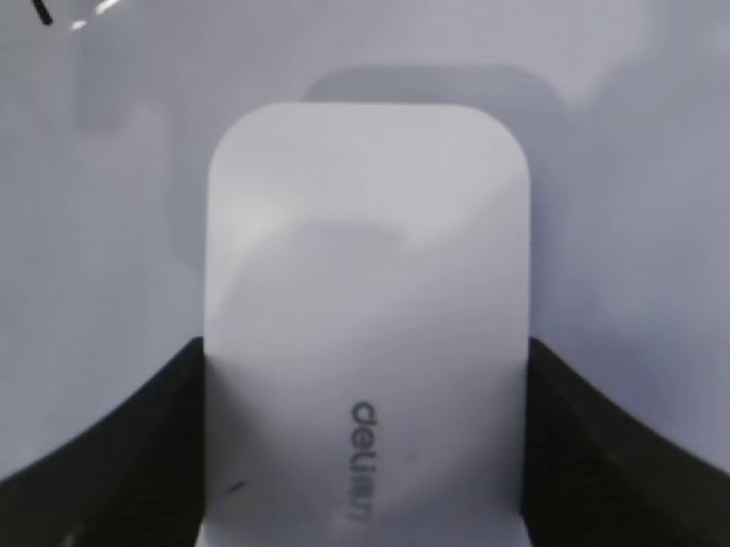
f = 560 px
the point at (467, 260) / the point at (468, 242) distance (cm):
0.3
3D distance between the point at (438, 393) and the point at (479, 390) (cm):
0.8
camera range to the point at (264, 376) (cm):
10.4
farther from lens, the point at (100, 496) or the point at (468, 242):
point at (468, 242)
